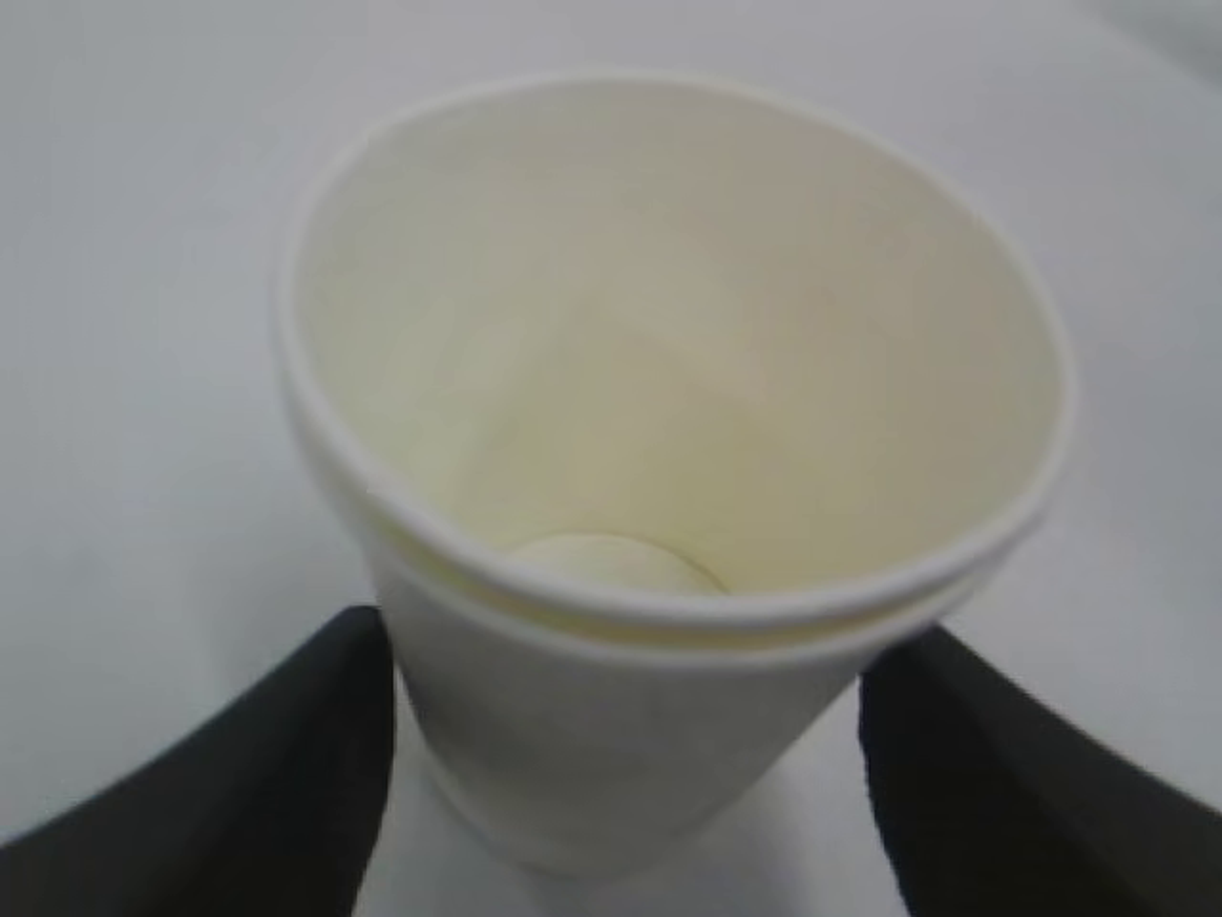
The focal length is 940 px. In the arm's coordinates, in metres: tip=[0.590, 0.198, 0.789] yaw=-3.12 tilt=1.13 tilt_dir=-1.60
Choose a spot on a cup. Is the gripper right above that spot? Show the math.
Cup: pixel (667, 381)
Spot straight below the gripper: (602, 775)
Error right in the image: about 0.004 m
Error up in the image: about 0.040 m
Image right, in the arm's axes = (cos(yaw), sin(yaw)) = (cos(-3.12), sin(-3.12)) = (-1.000, -0.022)
Image up, in the arm's axes = (-sin(yaw), cos(yaw)) = (0.022, -1.000)
Move = error right * image right + error up * image up = 0.004 * (-1.000, -0.022) + 0.040 * (0.022, -1.000) = (-0.003, -0.040) m
New position = tip + move = (0.590, 0.198) + (-0.003, -0.040) = (0.587, 0.158) m
Distance to move = sqrt((-0.003)^2 + (-0.040)^2) = 0.040 m
Lined up (within 0.02 m)? 0.040 >= 0.02, so no
